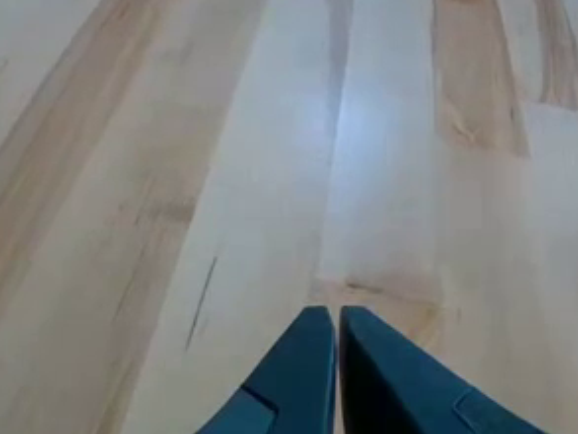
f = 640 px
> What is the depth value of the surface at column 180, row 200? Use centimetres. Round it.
23 centimetres.
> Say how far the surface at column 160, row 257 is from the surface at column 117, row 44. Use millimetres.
128 millimetres.
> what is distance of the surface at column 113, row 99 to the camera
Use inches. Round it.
10 inches.
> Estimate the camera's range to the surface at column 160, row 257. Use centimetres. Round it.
21 centimetres.
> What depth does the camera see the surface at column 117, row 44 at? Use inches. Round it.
11 inches.
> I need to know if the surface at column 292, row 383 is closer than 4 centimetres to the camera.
No.
